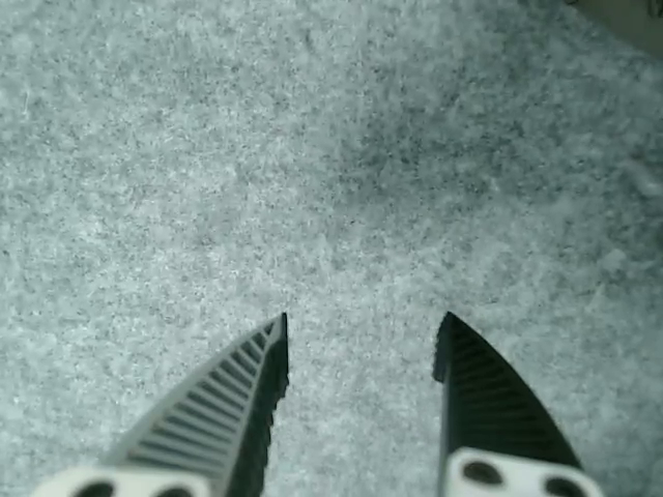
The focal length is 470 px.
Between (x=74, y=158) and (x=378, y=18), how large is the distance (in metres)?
0.110

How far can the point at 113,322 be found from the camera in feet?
0.599

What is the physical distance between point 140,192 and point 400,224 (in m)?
0.092

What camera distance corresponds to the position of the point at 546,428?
84 mm

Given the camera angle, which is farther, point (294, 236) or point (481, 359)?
point (294, 236)

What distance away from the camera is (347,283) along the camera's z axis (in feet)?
0.578

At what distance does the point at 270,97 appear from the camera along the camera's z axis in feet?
0.507

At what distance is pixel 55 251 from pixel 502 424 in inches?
6.23

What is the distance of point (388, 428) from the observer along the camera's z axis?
0.198 m

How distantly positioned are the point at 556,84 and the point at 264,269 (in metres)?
0.117

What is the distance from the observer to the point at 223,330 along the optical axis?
0.183 m

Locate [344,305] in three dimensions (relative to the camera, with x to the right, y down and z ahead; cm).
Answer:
(0.9, 2.3, 17.9)

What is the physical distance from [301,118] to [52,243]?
0.101 meters

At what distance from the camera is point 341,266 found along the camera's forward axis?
174 mm

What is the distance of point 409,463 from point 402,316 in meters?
0.071

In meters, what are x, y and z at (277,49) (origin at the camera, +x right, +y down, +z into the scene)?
(-0.014, -0.062, 0.149)

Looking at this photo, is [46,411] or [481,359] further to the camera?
[46,411]

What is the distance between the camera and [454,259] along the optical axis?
17.2 cm

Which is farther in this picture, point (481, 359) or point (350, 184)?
point (350, 184)

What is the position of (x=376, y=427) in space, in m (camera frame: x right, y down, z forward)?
(0.024, 0.076, 0.198)

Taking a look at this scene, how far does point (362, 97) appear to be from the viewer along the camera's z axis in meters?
0.154
